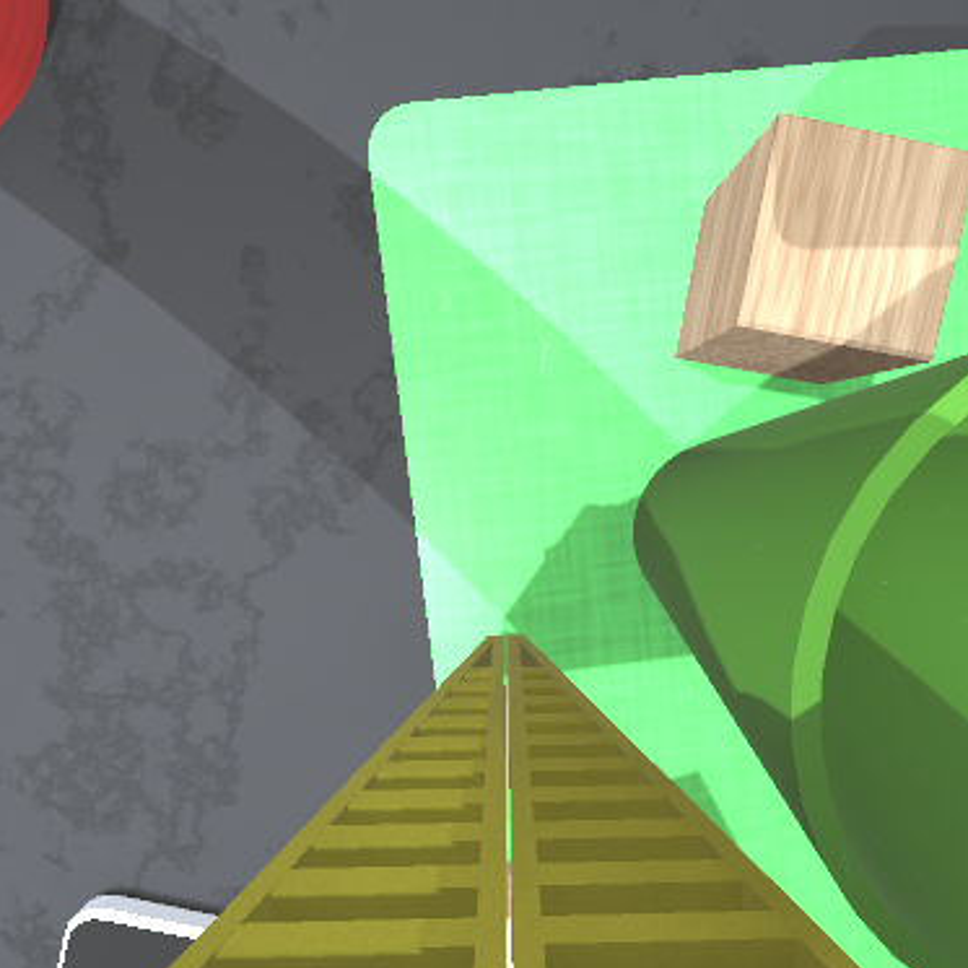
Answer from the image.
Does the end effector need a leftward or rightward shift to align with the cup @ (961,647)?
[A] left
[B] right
[B]
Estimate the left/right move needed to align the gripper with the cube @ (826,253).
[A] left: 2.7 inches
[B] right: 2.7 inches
[B]
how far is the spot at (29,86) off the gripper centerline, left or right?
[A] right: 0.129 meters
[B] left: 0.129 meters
[B]
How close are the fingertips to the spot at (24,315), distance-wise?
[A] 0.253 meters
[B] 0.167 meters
[B]
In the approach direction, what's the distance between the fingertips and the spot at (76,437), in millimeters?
11 millimeters
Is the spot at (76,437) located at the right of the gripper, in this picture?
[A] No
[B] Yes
[A]
